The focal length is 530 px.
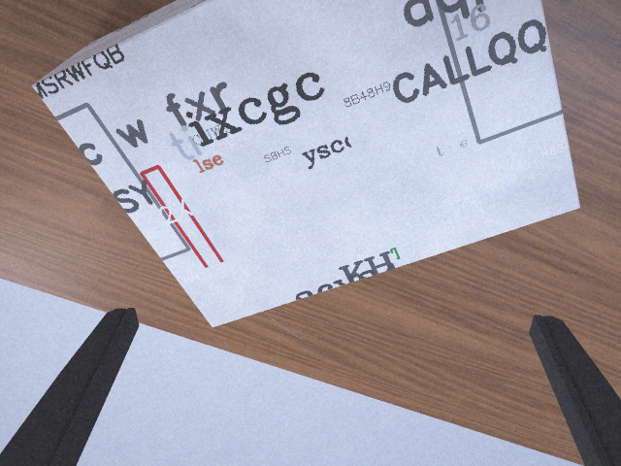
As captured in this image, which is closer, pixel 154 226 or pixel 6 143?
pixel 154 226

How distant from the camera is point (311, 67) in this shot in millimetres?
196

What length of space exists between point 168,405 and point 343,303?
127.8 cm

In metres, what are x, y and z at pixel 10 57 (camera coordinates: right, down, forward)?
(-0.144, -0.084, 0.260)

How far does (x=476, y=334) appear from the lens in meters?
0.356

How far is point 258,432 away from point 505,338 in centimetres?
131.0

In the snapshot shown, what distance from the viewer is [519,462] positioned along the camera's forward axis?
5.216 feet

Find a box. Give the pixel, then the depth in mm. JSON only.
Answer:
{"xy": [318, 136], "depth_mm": 212}

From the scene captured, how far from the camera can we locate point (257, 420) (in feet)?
4.937

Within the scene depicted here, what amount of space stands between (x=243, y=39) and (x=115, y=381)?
140.4 centimetres

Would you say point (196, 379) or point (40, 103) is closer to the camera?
point (40, 103)

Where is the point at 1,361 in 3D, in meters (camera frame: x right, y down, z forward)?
(-0.794, 0.331, 1.391)

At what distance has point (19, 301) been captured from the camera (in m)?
1.273

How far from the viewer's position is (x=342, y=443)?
1554 mm

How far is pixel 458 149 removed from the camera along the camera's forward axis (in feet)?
0.698

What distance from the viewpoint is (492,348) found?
36.2cm

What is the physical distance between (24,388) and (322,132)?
1529 mm
